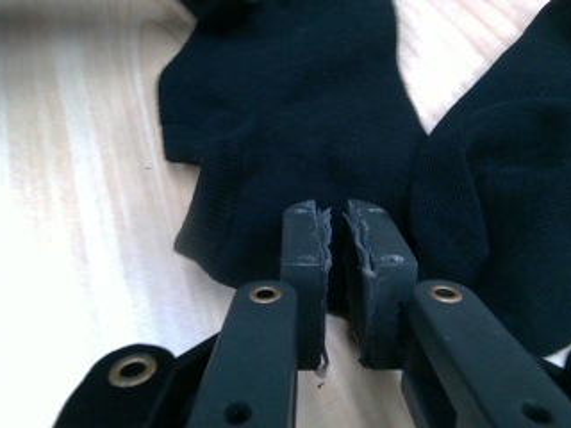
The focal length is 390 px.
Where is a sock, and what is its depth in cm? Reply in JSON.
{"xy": [286, 111], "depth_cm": 12.6}
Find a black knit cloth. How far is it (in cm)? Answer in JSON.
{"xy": [530, 202], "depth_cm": 9.2}
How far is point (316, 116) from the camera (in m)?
0.121
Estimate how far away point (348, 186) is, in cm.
10.5
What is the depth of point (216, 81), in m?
0.141
